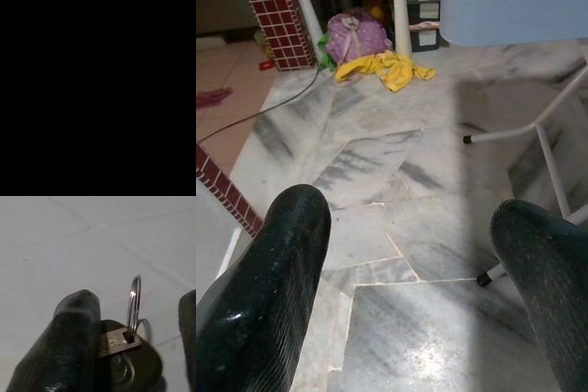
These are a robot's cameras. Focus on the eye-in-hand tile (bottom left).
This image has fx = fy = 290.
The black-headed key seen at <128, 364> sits 4in from the camera.
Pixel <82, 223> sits 8in from the camera.
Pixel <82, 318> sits 3in from the camera.
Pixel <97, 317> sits 4in from the camera.
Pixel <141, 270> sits 6in from the camera.
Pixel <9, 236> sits 8in from the camera.
